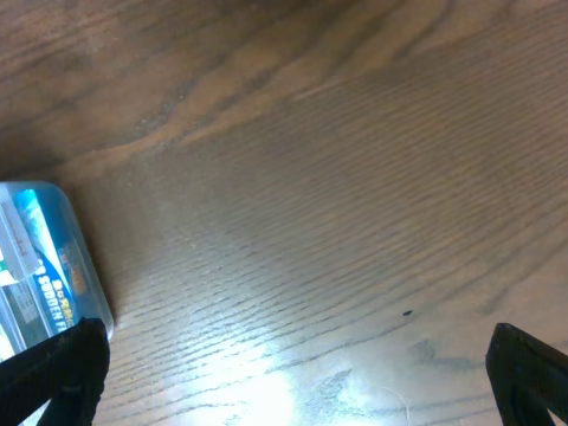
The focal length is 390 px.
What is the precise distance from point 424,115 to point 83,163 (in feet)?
0.708

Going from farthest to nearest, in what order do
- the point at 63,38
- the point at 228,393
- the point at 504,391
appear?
1. the point at 228,393
2. the point at 63,38
3. the point at 504,391

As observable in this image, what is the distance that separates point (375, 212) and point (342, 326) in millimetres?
80

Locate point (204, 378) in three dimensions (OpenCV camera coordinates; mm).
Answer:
(-54, 112, 263)

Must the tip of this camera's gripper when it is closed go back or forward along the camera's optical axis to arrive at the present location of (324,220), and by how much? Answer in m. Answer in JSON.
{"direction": "forward", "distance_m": 0.153}

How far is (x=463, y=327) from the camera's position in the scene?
25.7 cm

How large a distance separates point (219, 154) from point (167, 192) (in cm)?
4.1

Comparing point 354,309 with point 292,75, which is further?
point 354,309

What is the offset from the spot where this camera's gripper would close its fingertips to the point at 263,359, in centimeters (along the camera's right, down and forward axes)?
(-1.7, 6.5, 16.6)

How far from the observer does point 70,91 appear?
0.237 metres

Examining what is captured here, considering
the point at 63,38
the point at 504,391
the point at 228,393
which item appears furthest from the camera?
the point at 228,393

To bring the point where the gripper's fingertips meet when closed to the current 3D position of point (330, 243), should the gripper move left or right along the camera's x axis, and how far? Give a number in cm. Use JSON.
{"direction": "right", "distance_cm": 2.8}

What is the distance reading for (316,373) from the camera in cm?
26.2

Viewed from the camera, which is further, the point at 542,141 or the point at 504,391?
the point at 542,141

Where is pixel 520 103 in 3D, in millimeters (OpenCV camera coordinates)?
(150, -69, 236)

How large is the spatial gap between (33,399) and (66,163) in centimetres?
20.4

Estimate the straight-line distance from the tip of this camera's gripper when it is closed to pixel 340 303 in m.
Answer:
0.166

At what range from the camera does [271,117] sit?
0.239 m

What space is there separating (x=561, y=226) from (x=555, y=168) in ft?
0.128

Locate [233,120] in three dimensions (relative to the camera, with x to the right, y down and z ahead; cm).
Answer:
(-3.1, -5.8, 23.9)

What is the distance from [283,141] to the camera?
0.790 feet

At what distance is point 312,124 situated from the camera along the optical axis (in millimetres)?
239

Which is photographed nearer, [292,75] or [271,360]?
[292,75]

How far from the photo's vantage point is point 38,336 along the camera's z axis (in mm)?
207

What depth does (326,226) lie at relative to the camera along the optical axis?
0.814 ft

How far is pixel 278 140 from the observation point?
0.241m
